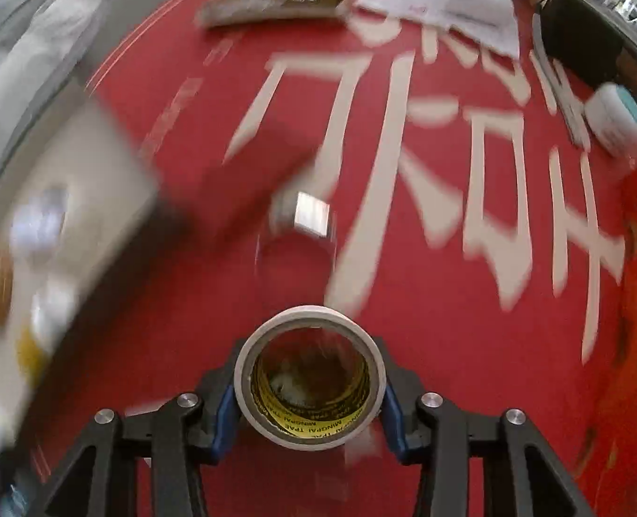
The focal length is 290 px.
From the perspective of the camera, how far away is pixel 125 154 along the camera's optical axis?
0.118 m

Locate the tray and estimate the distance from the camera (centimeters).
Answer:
[86,170], 11.8 centimeters

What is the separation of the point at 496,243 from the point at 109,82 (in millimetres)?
327

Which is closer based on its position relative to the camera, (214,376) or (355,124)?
(214,376)

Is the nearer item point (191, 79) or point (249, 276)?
point (249, 276)

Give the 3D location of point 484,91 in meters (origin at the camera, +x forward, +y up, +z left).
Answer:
(0.155, 0.119, -0.117)

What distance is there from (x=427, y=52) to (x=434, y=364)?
20.8cm

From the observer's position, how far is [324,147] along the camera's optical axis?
148 millimetres

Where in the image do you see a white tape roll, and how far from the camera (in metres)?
[310, 395], 0.112 metres

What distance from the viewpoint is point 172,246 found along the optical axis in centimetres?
13.2

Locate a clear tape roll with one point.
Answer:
(298, 240)

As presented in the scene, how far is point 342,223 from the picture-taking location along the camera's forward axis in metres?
0.139

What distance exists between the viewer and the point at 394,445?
6.8cm

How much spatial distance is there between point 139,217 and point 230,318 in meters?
0.063

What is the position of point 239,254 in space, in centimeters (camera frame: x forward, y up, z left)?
(13.7, 0.2, 3.8)

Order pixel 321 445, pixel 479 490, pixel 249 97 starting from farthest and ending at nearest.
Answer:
1. pixel 249 97
2. pixel 479 490
3. pixel 321 445

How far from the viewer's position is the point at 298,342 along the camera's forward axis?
0.402 ft

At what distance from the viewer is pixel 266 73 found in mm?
162

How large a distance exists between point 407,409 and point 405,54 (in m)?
0.213

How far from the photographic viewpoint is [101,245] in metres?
0.109
